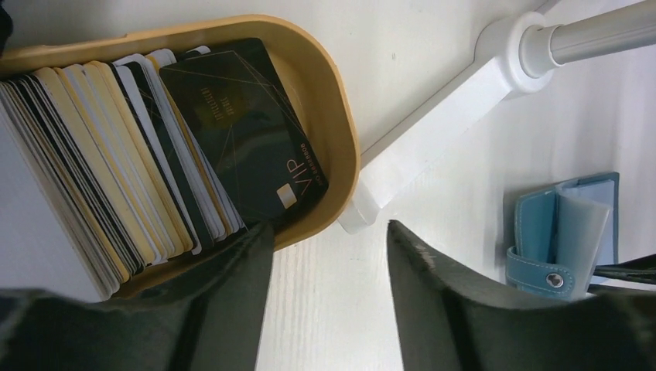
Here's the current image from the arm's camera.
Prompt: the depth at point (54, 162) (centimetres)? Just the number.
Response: 12.2

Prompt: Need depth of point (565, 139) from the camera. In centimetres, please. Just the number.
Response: 29.7

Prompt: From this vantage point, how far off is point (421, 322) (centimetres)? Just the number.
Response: 9.2

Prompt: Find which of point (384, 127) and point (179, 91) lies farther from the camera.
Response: point (384, 127)

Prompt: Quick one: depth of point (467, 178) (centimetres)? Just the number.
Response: 25.3

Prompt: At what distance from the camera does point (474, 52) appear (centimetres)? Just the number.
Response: 24.6

